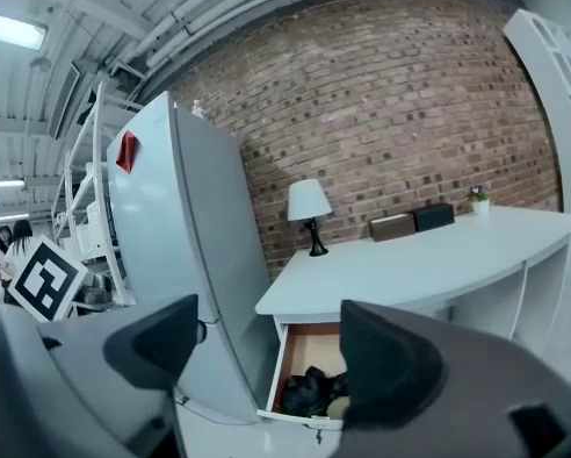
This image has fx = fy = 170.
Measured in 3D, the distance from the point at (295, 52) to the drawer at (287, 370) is 63.8 in.
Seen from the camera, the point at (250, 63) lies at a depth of 35.6 in.
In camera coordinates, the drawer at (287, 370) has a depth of 19.2 in.
